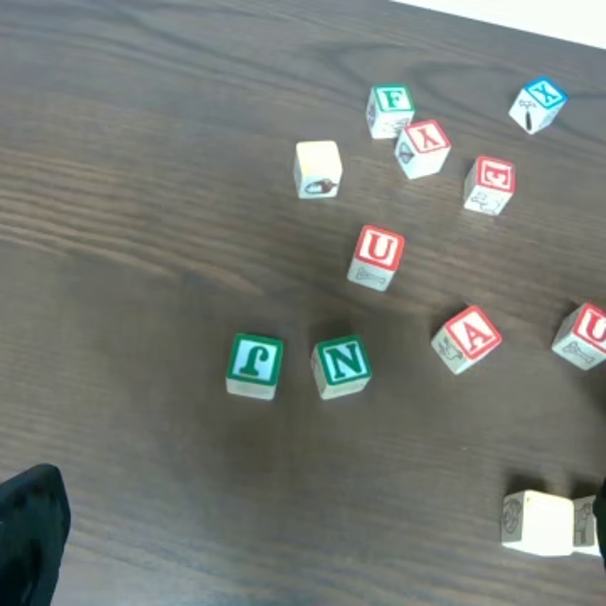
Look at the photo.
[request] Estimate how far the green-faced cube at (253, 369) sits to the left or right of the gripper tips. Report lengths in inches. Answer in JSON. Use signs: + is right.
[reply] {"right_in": -1.7}
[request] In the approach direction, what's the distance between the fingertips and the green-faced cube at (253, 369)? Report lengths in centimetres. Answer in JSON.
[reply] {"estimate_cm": 20.5}
